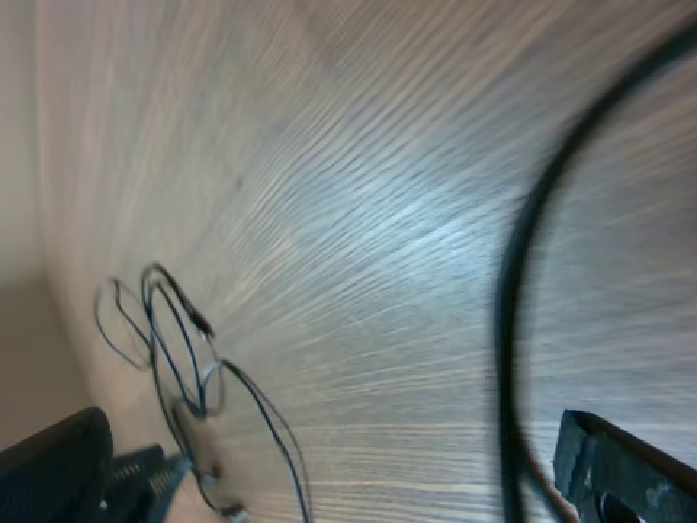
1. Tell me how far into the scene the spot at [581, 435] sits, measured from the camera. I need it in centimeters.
9.0 cm.
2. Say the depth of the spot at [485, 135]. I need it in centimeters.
The spot at [485, 135] sits about 13.7 cm away.
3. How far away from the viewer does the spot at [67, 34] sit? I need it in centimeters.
Looks like 39.5 cm.
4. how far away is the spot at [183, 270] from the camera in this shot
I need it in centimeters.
Estimated at 34.5 cm.
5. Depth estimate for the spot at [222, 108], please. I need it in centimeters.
24.0 cm or so.
